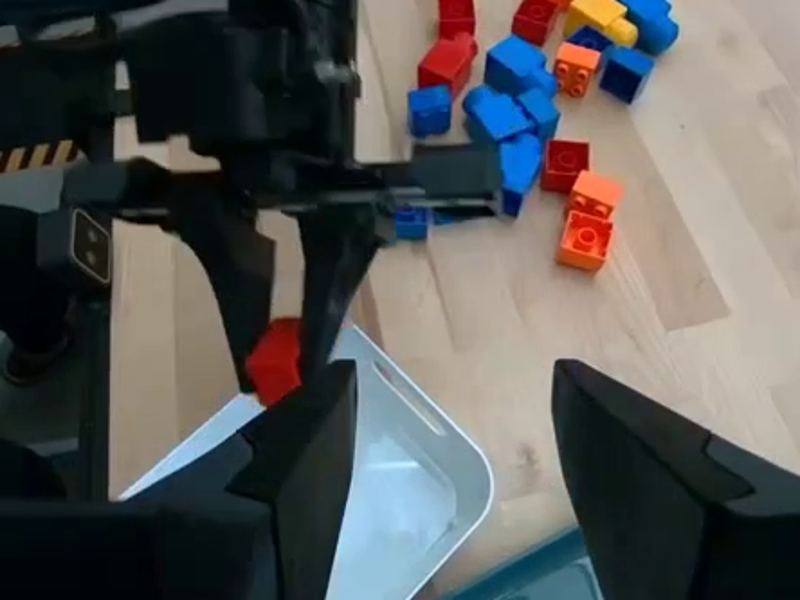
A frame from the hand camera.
Is the separation between the small blue block seen at <537, 107> and the tool tip below 0.6 m? (yes/no) Yes
Along the gripper frame's vertical axis, how far is the orange block seen at <579, 60> from where the gripper points? Up 0.057 m
What's the approach-axis offset to the red one-stud block seen at <274, 359> from the fingertips? 0.119 m
With 0.2 m more along my pointing direction, would I still be short of the orange block seen at <579, 60>? (yes/no) Yes
